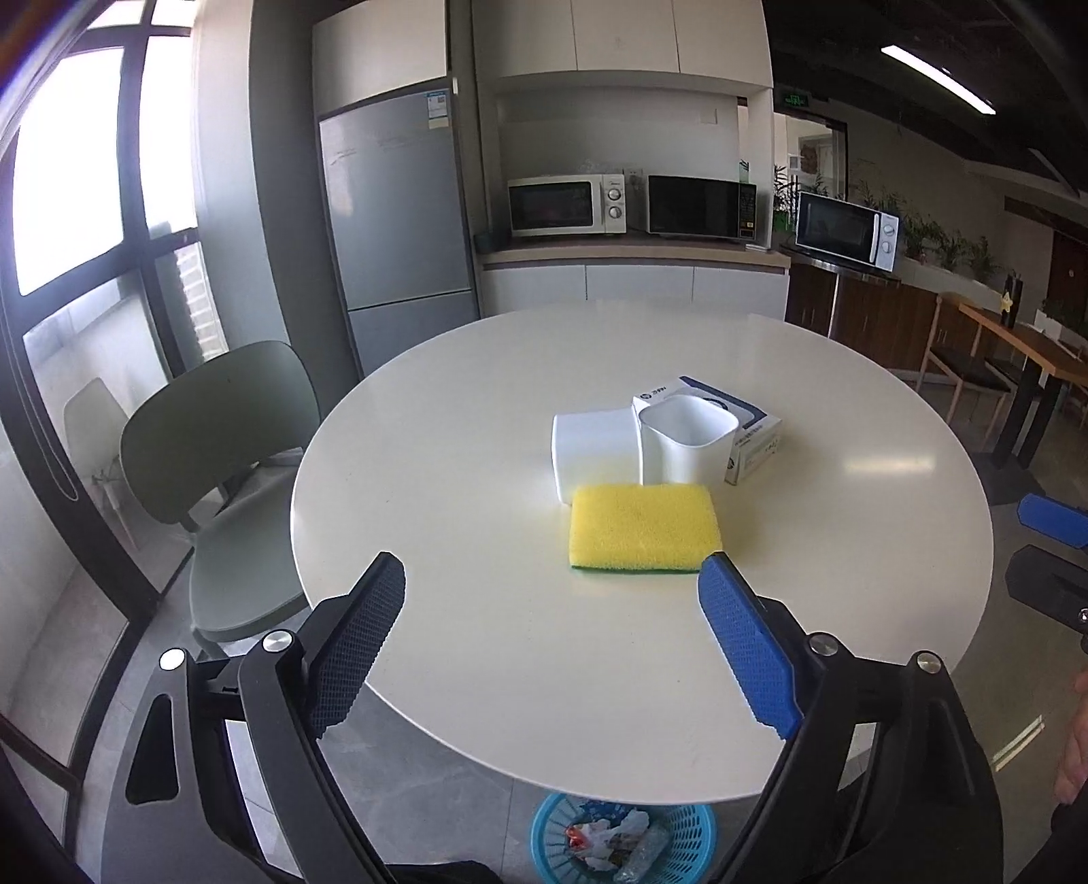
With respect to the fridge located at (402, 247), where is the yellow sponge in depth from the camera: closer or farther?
closer

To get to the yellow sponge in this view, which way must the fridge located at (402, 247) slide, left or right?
right

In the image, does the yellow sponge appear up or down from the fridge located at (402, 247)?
down

